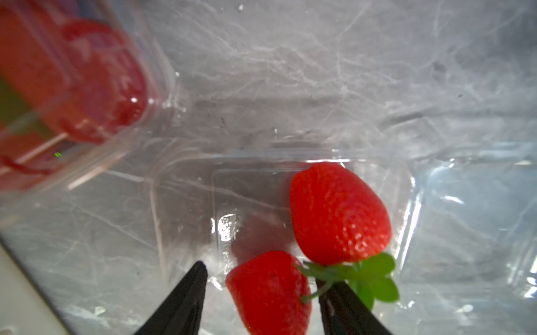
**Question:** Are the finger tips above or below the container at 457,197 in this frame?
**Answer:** Below.

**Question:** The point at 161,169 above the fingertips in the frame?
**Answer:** Yes.

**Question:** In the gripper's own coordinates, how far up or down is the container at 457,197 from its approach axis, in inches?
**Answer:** 0.9in up.

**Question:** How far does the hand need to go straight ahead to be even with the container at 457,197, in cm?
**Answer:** 2.7cm.

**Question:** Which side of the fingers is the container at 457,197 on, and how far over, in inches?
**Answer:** 4.4in to the right.

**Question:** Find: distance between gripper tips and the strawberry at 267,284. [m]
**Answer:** 0.006m.

